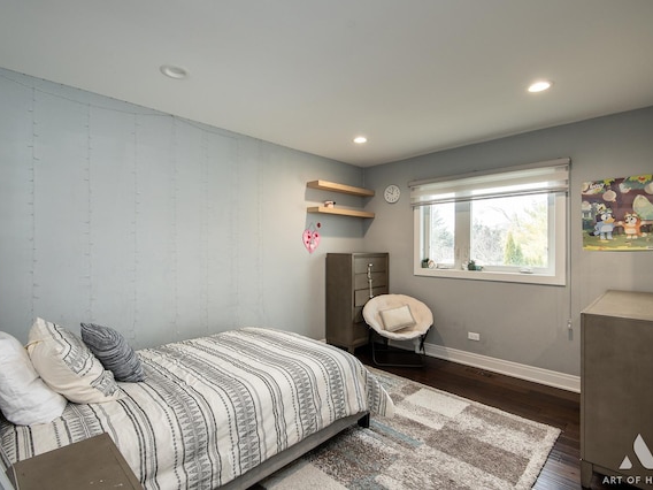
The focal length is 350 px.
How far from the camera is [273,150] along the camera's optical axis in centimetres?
385

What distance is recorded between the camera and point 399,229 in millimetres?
4532

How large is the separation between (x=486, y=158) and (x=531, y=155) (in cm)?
43

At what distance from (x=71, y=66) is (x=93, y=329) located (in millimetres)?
1679

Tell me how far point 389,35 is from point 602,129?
2419 millimetres

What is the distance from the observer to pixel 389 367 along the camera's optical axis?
12.6 ft

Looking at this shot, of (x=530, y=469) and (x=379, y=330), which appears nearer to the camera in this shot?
(x=530, y=469)

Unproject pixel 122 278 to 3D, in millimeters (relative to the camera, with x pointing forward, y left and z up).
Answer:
(2730, 1632, -271)

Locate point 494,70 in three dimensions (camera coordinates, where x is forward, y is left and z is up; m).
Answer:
(2.29, -1.10, 1.14)

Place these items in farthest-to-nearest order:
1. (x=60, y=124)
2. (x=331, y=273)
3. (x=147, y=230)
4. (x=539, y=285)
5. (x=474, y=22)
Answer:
(x=331, y=273) > (x=539, y=285) > (x=147, y=230) > (x=60, y=124) > (x=474, y=22)

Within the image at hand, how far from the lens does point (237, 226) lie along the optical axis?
11.5 ft

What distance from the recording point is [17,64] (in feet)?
7.13

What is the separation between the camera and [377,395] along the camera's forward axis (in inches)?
100

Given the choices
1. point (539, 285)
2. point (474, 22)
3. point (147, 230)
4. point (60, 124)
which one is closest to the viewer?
point (474, 22)

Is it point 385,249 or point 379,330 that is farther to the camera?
point 385,249

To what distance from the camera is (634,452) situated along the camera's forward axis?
6.06 feet

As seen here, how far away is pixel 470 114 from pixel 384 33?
1488 millimetres

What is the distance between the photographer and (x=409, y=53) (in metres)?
2.07

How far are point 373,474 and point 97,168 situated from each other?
285 cm

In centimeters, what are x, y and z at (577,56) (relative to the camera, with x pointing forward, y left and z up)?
(213, -151, 113)

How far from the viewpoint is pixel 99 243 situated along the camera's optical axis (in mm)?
2605

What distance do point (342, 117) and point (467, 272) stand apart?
7.25 feet

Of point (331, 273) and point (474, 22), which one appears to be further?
point (331, 273)
